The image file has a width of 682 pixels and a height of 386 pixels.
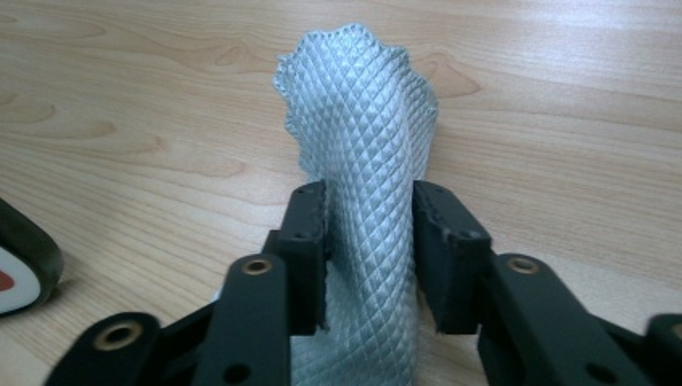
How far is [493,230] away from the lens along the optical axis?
4.40 inches

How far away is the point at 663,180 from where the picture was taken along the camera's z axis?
0.107 meters

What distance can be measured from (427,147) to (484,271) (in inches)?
2.30

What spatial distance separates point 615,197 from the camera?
10.8 cm

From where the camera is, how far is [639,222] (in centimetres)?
10.3

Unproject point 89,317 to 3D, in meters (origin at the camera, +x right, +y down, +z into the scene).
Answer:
(-0.093, 0.047, 0.129)

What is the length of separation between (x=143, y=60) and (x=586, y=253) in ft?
0.747

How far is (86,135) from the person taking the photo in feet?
0.583

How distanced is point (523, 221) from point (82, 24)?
0.289m

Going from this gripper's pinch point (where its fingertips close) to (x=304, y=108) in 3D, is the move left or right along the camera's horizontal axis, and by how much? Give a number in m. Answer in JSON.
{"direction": "left", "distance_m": 0.019}

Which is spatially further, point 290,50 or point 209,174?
point 290,50

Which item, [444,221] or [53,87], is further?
[53,87]

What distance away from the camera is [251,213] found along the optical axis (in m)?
0.134

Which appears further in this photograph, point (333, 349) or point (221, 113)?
point (221, 113)

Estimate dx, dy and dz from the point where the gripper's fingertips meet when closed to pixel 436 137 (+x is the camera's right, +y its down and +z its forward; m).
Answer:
(0.028, -0.027, 0.019)

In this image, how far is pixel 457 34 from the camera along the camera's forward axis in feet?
0.503

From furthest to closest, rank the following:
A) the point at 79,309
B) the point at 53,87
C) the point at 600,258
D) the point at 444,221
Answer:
1. the point at 53,87
2. the point at 79,309
3. the point at 600,258
4. the point at 444,221

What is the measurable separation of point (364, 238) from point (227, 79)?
0.418 feet

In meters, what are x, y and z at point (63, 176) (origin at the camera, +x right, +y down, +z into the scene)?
(-0.133, -0.008, 0.168)

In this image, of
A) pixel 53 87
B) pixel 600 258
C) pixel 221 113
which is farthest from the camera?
pixel 53 87

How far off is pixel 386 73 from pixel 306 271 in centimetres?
5.5

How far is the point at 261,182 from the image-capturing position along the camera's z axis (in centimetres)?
14.0

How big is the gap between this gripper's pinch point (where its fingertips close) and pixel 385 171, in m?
0.028

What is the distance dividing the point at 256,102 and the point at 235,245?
0.069 meters

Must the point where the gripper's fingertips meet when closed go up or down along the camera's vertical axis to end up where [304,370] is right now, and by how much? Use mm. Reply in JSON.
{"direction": "down", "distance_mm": 37}

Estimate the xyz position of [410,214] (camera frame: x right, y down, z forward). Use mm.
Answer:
(18, 5, 87)

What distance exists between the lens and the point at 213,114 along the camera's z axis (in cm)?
16.4
